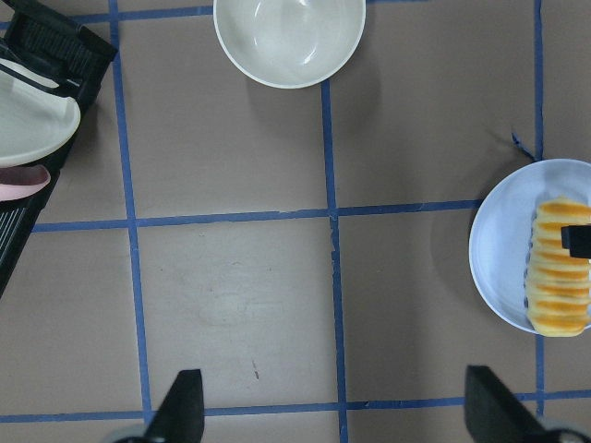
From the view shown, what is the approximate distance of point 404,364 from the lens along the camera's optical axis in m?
0.519

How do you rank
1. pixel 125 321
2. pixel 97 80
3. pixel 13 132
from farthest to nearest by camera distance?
pixel 125 321 > pixel 97 80 > pixel 13 132

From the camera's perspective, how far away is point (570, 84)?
1.600ft

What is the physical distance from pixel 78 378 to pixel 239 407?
201 mm

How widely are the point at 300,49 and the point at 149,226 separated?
26.9 centimetres

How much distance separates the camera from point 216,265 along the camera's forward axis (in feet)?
1.678

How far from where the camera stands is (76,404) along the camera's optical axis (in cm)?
52.9

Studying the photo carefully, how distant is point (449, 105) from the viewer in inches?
19.35

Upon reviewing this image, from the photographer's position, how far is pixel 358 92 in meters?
0.492

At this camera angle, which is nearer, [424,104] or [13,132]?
[13,132]

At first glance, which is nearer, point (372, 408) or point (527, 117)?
point (527, 117)

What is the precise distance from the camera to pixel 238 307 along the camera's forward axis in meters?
0.516

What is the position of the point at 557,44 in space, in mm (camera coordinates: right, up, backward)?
(294, 203, -484)

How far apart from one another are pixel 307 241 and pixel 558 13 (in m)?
0.384

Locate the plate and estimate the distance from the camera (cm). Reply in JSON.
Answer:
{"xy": [500, 250], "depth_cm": 50.4}

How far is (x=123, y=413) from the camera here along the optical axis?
529 millimetres

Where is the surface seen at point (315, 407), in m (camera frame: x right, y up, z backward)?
(0.021, -0.226, -0.524)

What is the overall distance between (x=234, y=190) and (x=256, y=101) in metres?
0.107
